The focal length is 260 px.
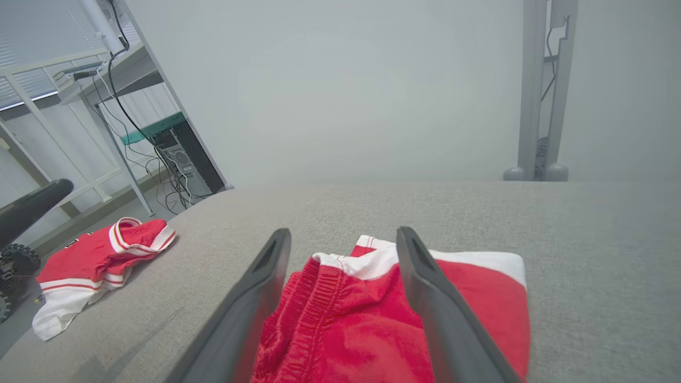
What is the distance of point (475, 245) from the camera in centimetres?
23.5

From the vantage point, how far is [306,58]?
62.4 cm

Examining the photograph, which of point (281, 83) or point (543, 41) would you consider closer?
point (543, 41)

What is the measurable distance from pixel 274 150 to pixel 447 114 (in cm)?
52.6

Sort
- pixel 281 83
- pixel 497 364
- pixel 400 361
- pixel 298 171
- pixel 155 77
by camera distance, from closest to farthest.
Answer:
pixel 497 364, pixel 400 361, pixel 281 83, pixel 298 171, pixel 155 77

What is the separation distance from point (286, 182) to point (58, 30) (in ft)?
8.10

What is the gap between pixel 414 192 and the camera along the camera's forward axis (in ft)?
1.16

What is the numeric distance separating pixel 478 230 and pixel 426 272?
0.650 ft

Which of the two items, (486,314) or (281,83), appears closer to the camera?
(486,314)

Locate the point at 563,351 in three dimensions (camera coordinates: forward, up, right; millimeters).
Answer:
(146, -79, 128)

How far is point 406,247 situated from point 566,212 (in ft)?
0.79

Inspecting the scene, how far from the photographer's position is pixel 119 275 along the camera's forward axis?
357 mm

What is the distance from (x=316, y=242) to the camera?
0.31 metres

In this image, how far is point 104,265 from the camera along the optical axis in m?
0.35

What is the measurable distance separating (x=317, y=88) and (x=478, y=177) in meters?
0.45

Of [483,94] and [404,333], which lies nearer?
[404,333]

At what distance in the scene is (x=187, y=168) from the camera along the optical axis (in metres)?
1.70

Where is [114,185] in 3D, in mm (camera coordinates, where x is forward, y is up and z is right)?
(2414, 256, -2109)

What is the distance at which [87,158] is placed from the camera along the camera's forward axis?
7.327 feet

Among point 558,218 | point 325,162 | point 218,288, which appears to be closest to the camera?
point 558,218

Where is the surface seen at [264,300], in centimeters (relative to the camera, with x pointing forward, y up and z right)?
(7.8, -2.6, -2.2)

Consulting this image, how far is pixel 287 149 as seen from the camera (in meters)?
0.82

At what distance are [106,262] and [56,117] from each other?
2.73 metres
